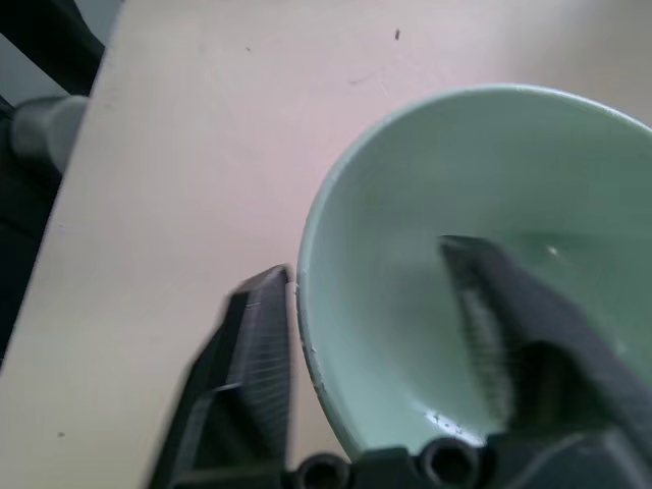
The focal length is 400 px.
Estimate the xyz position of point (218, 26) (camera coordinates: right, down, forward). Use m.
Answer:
(-0.050, -0.107, 0.197)

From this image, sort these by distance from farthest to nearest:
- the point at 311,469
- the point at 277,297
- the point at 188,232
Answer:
the point at 188,232, the point at 277,297, the point at 311,469

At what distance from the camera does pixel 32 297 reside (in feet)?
0.51

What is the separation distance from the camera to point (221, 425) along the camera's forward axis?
65 millimetres

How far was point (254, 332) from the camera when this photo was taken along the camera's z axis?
0.247ft

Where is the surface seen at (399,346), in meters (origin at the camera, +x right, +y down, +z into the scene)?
(0.023, 0.030, 0.118)

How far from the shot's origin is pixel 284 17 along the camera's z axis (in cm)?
19.3

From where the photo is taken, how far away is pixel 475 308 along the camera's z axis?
0.264ft

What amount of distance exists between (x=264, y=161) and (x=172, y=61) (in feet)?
0.24

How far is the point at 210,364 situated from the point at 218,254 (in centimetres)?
9.5

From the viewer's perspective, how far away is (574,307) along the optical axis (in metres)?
0.07

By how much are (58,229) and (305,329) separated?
13.5 cm

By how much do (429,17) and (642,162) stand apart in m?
0.14

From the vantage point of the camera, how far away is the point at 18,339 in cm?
15.1

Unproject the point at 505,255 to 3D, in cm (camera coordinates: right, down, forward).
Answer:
(3.8, 0.2, 8.3)

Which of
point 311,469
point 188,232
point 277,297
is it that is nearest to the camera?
point 311,469

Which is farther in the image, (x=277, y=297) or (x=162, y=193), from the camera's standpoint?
(x=162, y=193)

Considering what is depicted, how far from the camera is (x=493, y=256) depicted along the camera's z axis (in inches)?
3.23

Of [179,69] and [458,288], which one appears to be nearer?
[458,288]

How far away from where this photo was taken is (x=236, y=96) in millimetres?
184

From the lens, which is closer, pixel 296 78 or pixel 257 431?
pixel 257 431

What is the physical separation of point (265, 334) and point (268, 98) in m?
0.13

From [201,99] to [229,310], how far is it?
138mm
